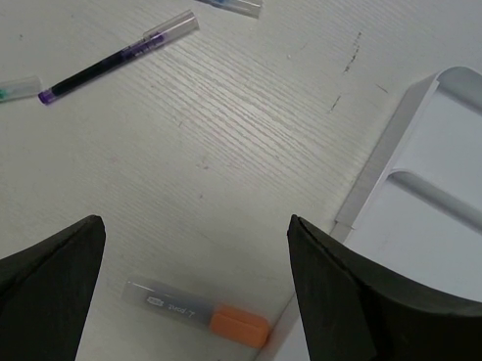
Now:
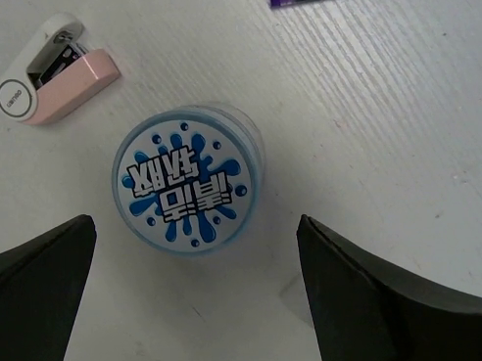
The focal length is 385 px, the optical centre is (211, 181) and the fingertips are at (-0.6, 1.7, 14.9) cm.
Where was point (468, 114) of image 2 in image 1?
[187, 126]
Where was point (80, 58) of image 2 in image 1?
out of view
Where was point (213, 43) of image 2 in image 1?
[17, 137]
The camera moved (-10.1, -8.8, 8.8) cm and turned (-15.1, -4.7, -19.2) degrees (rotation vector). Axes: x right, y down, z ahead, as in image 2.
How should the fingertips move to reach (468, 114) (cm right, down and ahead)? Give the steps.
Same point in image 1: (187, 126)
Lens distortion: small
Corrected for the turn = (187, 126) rotated by (15.1, 4.7, 19.2) degrees = (256, 18)
Shift in x = 256 - 468 = -212 px
Pixels from centre = 256 - 211 = 45 px
Depth = (focal length * move right - pixels from centre * move ahead) / shift = (385 * (-10.1) - 45 * 8.8) / (-212) = (-3888.5 - 396) / (-212) = -4284.5 / (-212) = 20.2 cm
Right of the camera: about 13.7 cm
Down from the camera: about -3.6 cm
From the fingertips = (right, down, depth) - fingertips = (13.7, -3.6, 20.2) - (-0.6, 1.7, 14.9) = (14.3, -5.3, 5.3) cm
Between the fingers? no
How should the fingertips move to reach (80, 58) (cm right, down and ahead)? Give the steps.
Same point in image 1: out of view, so can't triangulate
Estimated depth: about 20.4 cm
Right of the camera = (x - centre x) * depth / focal length = (80 - 211) * 20.4 / 385 = -6.9 cm
Down from the camera = (y - centre y) * depth / focal length = (58 - 181) * 20.4 / 385 = -6.5 cm
From the fingertips = (right, down, depth) - fingertips = (-6.9, -6.5, 20.4) - (-0.6, 1.7, 14.9) = (-6.3, -8.2, 5.5) cm
Between the fingers? no
